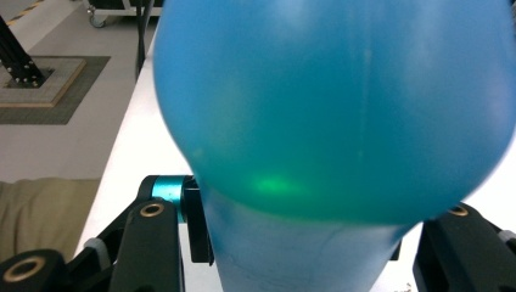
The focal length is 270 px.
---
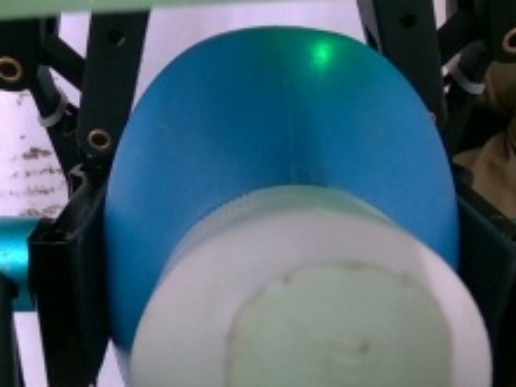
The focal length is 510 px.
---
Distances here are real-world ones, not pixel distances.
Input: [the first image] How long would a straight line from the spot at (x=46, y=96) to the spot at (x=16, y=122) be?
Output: I get 0.6 feet.
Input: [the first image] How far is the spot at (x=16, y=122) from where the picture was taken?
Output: It's 4.3 feet away.
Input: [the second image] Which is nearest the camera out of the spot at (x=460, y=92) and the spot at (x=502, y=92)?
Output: The spot at (x=460, y=92) is nearer the lens.
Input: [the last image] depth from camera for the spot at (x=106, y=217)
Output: Estimated at 0.3 feet.
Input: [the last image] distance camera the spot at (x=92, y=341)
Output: Estimated at 0.3 feet.
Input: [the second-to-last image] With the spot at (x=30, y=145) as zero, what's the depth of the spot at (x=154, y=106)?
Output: That's about -2.9 feet.
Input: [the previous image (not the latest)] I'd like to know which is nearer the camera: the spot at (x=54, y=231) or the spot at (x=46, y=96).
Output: Should be the spot at (x=54, y=231).
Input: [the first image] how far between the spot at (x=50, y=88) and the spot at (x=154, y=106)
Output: Straight line: 5.1 feet.
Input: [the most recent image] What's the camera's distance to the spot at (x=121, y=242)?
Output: 0.3 feet.
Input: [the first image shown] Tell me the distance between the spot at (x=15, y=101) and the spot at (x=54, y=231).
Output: Approximately 4.9 feet.
